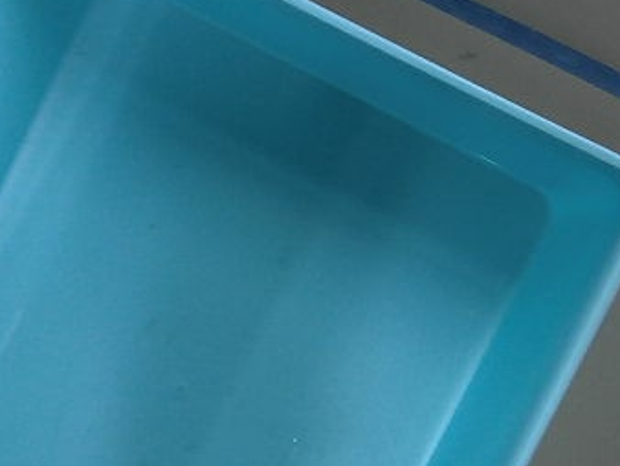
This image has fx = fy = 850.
* **range to pixel x=362, y=13:** 379 millimeters.
* **pixel x=189, y=48 depth from viewpoint:** 385 millimeters.
* **pixel x=360, y=452 depth estimate:** 378 millimeters.
* **distance from pixel x=360, y=452 to pixel x=365, y=406:** 21 millimeters.
* **pixel x=345, y=298 distance from viewpoint:** 378 millimeters.
* **pixel x=244, y=94 depth:** 383 millimeters.
* **pixel x=365, y=406 range from camera:** 378 millimeters.
